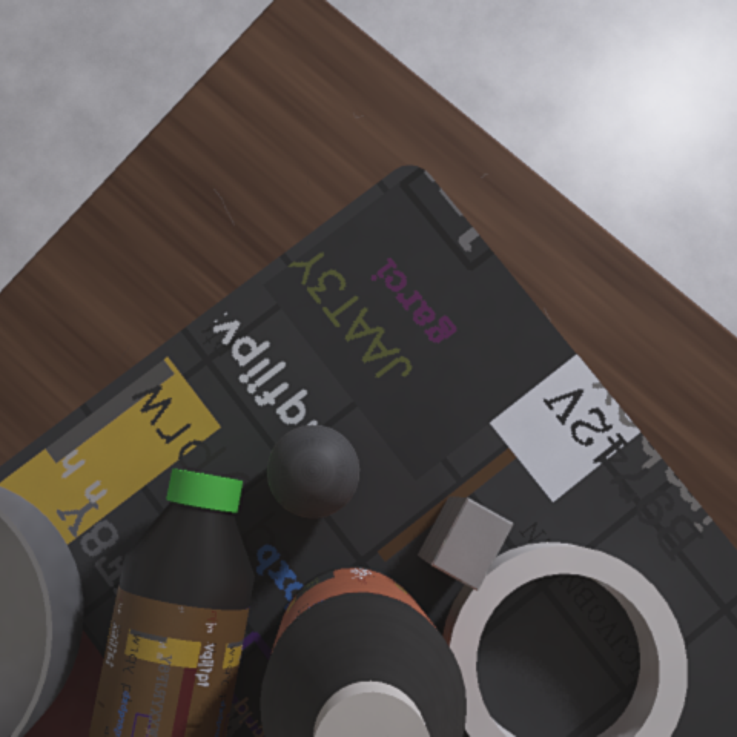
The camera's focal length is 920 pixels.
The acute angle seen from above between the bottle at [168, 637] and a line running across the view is 80 degrees.
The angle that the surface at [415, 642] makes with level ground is 62 degrees.
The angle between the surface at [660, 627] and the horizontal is 1 degree.
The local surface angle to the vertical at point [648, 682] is 0 degrees.
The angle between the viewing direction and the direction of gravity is 8 degrees.
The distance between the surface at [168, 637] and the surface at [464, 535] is 4.8 inches.
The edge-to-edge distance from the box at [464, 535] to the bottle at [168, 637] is 2.8 inches.
